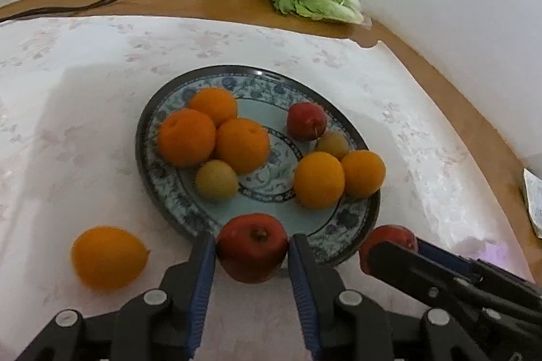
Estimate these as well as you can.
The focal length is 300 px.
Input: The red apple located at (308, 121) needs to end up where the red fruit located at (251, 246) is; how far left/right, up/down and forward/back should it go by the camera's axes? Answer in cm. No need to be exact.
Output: 4 cm left, 6 cm down, 10 cm back
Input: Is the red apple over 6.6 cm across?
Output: No
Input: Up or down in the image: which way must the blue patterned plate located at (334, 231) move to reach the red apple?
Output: Up
